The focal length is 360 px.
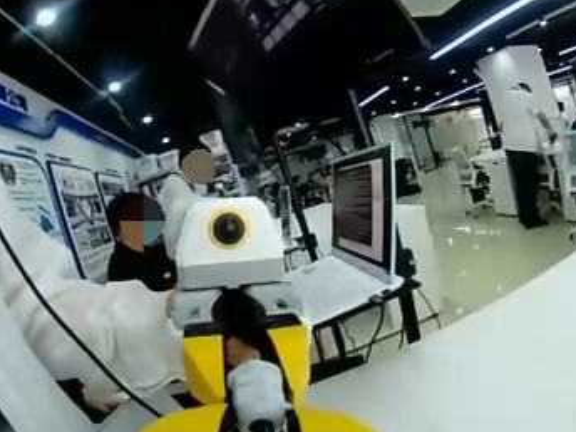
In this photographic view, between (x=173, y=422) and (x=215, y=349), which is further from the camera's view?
(x=215, y=349)

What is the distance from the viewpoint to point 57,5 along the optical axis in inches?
76.39

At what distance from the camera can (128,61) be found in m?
3.156

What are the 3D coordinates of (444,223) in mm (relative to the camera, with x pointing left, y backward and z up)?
(-2093, -4399, -63)

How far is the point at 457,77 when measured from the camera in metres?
5.211

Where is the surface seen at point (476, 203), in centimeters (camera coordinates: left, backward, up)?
(-249.4, -420.9, 21.7)

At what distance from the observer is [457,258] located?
10.012ft

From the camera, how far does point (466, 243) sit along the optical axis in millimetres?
3392

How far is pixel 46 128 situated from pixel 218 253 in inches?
116.26

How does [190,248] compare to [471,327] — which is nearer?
[190,248]

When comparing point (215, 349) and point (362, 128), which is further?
point (362, 128)

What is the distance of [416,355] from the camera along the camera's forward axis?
0.597 m

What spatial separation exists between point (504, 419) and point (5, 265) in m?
0.624

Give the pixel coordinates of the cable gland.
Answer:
[257, 390]

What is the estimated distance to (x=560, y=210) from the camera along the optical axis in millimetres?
2973

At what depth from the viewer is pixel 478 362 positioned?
0.503 metres

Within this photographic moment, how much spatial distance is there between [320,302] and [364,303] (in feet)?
0.304

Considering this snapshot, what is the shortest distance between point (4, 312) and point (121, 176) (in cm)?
394.8
